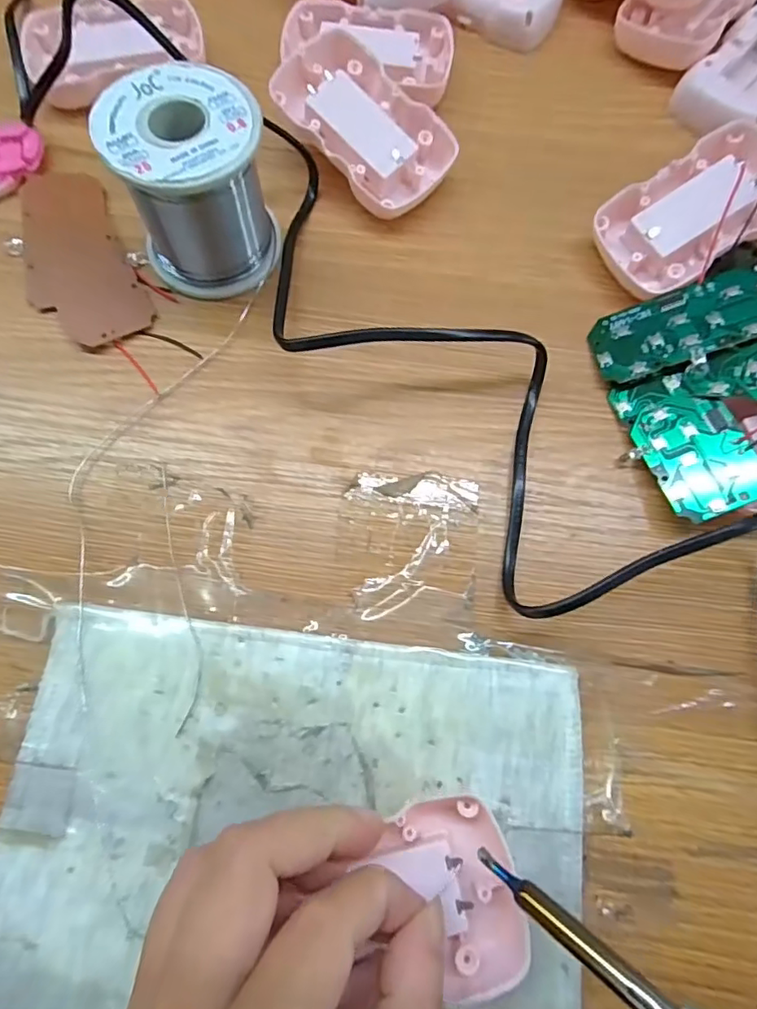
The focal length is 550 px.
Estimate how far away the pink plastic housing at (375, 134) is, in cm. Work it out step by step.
Endpoints: (296, 50), (431, 194)
Physical size ≈ 9.8 cm
Size in pixels = sqrt((431 - 296)^2 + (194 - 50)^2) = 197 px
Depth = focal length * physical size / size in pixels = 550 * 9.8 / 197 = 27.4 cm
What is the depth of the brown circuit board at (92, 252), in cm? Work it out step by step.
Endpoints: (35, 175), (109, 344)
Physical size ≈ 8.7 cm
Size in pixels = sqrt((109 - 35)^2 + (344 - 175)^2) = 184 px
Depth = focal length * physical size / size in pixels = 550 * 8.7 / 184 = 26.0 cm
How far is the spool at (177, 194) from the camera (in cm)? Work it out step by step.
Endpoints: (186, 61), (186, 295)
Physical size ≈ 10.1 cm
Size in pixels = 295 - 61 = 234 px
Depth = focal length * physical size / size in pixels = 550 * 10.1 / 234 = 23.7 cm
